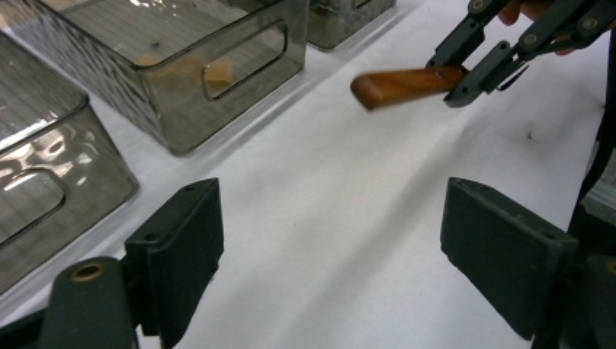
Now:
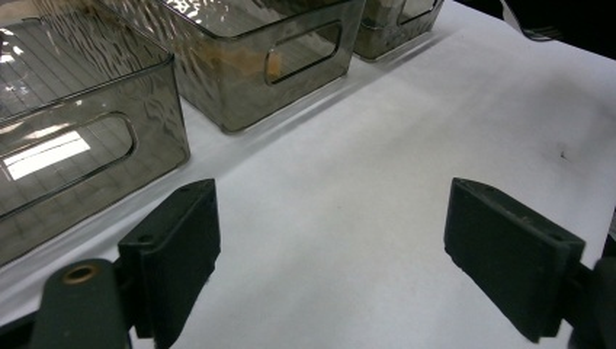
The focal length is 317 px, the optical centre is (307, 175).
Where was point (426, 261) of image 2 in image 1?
[384, 273]
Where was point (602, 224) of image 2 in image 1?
[566, 209]
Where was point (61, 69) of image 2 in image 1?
out of view
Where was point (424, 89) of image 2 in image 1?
hidden
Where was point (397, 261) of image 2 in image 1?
[354, 276]
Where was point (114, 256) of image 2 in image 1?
hidden
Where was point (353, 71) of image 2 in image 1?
[311, 65]
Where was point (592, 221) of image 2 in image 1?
[556, 207]
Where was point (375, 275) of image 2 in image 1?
[332, 295]
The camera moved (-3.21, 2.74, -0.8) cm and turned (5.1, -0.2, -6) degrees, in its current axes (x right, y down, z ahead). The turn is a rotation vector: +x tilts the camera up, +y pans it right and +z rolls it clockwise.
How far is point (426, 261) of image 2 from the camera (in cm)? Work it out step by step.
Same point in image 1: (384, 273)
Lens distortion: small
Without the rotation = (384, 273) rotated by (-5.1, 0.2, 6) degrees = (375, 313)
Shift in y = 313 - 261 = 52 px
Pixels from centre = 313 - 175 = 138 px
Depth = (focal length · move down - pixels from centre · move ahead) / shift = (317 · 2.74 - 138 · (-0.8)) / 52 = (868.58 - (-110.4)) / 52 = 978.98 / 52 = 18.8 cm
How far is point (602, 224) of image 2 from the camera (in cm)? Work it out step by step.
Same point in image 1: (566, 209)
Lens distortion: small
Without the rotation = (566, 209) rotated by (-5.1, 0.2, 6) degrees = (566, 266)
Shift in y = 266 - 224 = 42 px
Pixels from centre = 266 - 175 = 91 px
Depth = (focal length · move down - pixels from centre · move ahead) / shift = (317 · 2.74 - 91 · (-0.8)) / 42 = (868.58 - (-72.8)) / 42 = 941.38 / 42 = 22.4 cm
